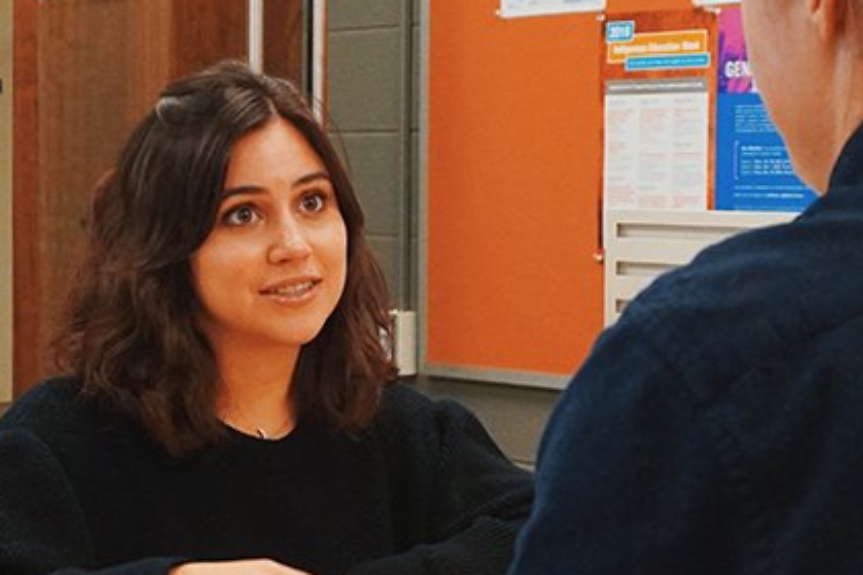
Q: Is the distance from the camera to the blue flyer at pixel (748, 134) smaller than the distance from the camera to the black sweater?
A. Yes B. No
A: B
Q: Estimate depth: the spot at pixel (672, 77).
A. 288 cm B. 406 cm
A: B
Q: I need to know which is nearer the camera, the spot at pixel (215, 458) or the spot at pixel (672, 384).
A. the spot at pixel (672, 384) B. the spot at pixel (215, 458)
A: A
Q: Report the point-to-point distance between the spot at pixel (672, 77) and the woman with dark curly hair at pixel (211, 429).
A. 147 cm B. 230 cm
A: A
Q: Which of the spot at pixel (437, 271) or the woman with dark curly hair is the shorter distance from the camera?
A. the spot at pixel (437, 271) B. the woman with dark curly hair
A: B
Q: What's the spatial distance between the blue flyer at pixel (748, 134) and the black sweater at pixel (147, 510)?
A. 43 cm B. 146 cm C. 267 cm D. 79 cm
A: B
